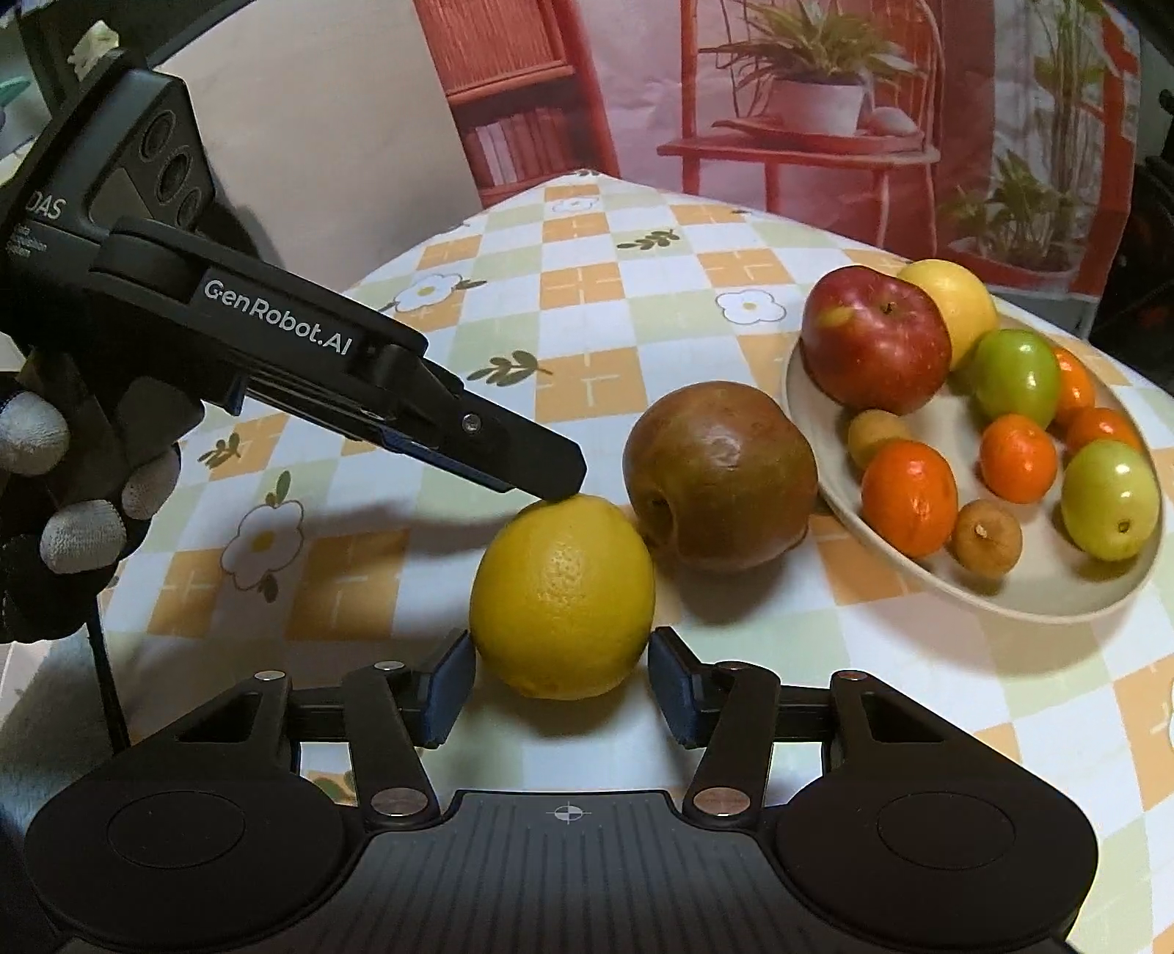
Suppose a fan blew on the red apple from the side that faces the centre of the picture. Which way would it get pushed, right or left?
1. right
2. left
1
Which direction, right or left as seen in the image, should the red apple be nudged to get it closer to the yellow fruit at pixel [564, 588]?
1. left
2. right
1
